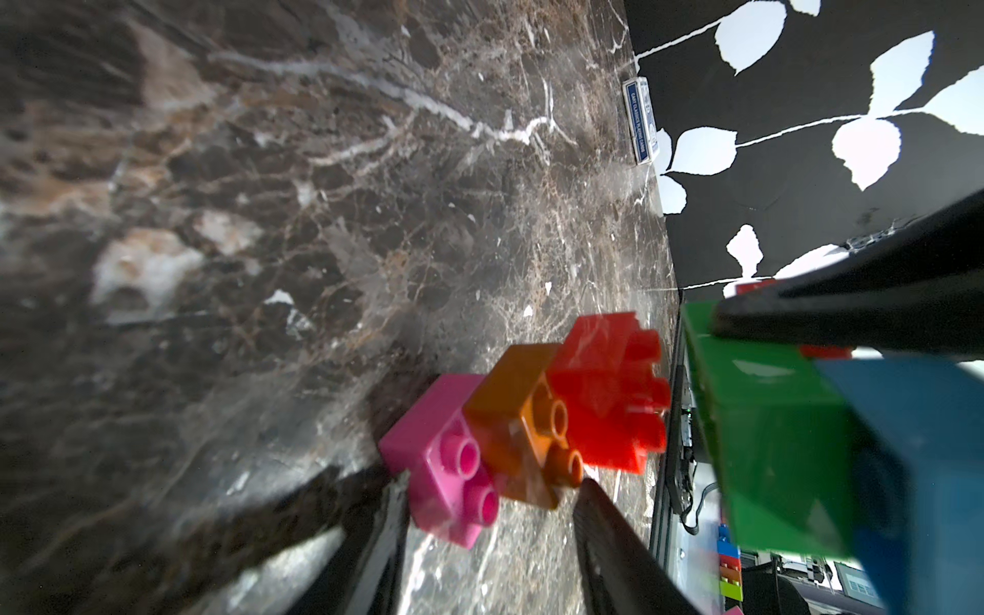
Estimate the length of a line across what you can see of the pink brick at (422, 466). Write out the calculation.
Actual size ≈ 2.5 cm
Endpoints: (389, 470), (480, 459)
Apparent size = sqrt((480 - 389)^2 + (470 - 459)^2) = 92 px
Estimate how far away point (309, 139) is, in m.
0.09
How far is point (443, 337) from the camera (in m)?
0.12
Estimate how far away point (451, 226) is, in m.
0.13
